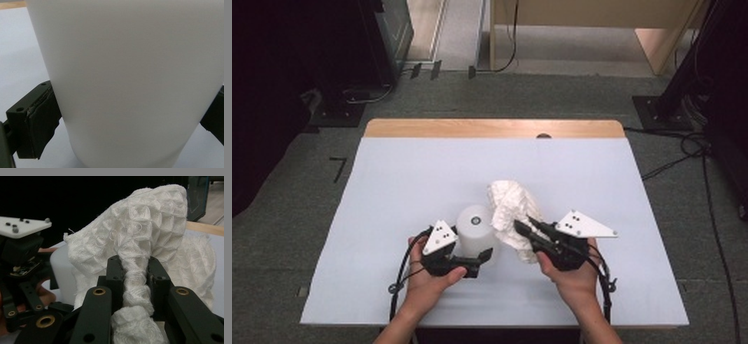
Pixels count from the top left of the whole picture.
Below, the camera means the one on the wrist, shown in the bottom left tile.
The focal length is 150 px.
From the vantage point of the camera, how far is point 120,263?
9.3cm

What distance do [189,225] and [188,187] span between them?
1201 mm

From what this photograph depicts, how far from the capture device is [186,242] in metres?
0.137

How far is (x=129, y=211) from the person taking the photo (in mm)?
98

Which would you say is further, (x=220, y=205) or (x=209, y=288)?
(x=220, y=205)

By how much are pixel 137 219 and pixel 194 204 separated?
1829mm

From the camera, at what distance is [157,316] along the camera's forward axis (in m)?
0.080

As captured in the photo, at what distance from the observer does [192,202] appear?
5.139 ft

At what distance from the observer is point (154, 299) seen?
0.078 meters

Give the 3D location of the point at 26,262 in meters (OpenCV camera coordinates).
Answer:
(-0.105, 0.003, 0.191)

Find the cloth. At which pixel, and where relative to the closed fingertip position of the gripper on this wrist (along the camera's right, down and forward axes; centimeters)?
(136,256), offset (0.0, -1.0, -2.1)

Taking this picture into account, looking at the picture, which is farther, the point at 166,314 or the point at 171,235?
the point at 171,235

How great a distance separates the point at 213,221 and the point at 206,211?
361 millimetres

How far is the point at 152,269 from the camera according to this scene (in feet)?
0.281

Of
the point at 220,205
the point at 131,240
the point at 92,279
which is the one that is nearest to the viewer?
the point at 131,240

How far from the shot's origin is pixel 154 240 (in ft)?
0.326

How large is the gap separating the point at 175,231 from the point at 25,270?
0.169 metres

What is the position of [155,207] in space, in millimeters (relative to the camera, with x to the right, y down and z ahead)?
(28, -34, 97)
